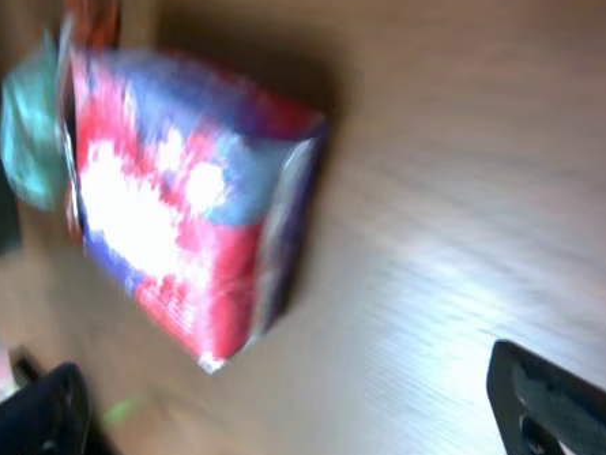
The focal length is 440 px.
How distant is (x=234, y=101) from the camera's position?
7.73 inches

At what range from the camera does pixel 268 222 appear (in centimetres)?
20.5

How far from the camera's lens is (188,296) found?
21.6cm

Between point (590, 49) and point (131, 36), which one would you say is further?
point (131, 36)

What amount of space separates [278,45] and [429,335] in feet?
0.50

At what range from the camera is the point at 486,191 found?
17.2 cm

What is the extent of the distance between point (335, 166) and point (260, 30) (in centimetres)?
7.8

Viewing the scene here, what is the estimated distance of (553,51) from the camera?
148 mm

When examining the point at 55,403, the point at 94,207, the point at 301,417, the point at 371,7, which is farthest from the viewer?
the point at 301,417

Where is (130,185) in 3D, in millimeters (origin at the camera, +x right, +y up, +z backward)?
(-86, 21, -214)

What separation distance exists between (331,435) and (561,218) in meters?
0.17

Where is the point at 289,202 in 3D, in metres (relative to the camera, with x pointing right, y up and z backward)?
(-0.007, 0.012, -0.209)

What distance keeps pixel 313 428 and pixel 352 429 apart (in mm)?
29

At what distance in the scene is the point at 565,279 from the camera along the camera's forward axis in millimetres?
163

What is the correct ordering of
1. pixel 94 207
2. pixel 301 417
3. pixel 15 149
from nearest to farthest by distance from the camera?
pixel 94 207 < pixel 301 417 < pixel 15 149

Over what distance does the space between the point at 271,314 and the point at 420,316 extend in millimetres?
84

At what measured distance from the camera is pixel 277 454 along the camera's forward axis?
11.52 inches

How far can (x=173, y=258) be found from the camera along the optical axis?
8.33 inches

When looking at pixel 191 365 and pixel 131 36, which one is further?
pixel 191 365

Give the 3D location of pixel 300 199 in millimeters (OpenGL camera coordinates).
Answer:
(-2, 14, -216)

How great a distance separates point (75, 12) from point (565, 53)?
0.32 m

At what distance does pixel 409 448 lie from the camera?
0.22m

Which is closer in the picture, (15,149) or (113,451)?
(15,149)
